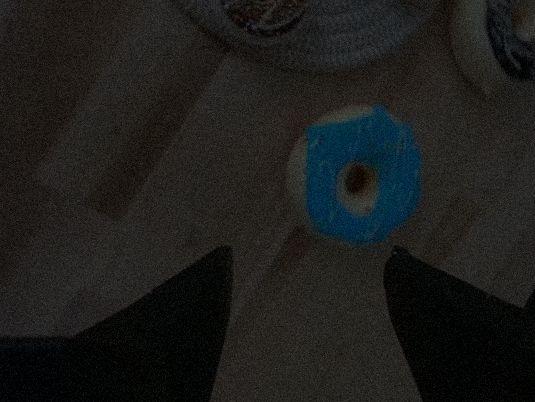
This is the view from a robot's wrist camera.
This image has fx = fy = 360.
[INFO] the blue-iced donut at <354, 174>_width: 8.4 cm.
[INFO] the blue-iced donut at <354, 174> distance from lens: 22.3 cm.
